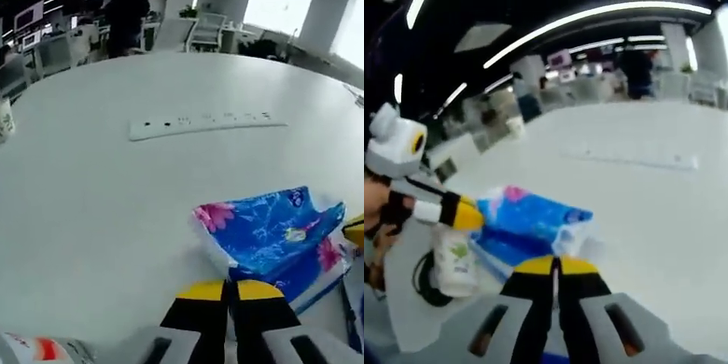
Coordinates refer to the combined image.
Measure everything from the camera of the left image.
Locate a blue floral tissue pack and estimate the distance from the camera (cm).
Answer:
(271, 236), 13.4 cm

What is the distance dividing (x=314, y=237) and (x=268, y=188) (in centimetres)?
10.7

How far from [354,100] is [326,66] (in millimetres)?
1334

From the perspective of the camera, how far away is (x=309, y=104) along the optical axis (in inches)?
17.58

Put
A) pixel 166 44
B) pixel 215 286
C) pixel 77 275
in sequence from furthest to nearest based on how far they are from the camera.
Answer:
pixel 166 44
pixel 77 275
pixel 215 286

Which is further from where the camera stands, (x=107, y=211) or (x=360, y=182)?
(x=360, y=182)

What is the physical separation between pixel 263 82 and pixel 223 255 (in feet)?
1.870

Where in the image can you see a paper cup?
(1, 119)

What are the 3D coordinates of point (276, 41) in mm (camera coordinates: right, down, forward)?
(1122, -1925, 1925)

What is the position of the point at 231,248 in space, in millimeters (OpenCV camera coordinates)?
(33, 45, 124)

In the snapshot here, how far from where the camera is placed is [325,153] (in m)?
0.294

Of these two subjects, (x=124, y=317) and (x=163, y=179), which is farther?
(x=163, y=179)

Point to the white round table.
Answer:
(93, 208)

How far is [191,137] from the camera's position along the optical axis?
29.4cm

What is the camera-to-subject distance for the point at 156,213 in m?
0.207

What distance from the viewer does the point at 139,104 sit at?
36.5 centimetres

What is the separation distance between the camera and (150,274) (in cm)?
16.5

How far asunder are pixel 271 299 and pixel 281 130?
32.9 cm

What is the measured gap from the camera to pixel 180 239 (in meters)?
0.188

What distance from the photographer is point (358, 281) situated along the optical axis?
0.130 m

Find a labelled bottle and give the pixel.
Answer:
[46, 362]

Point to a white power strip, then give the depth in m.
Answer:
(205,124), 0.320 m
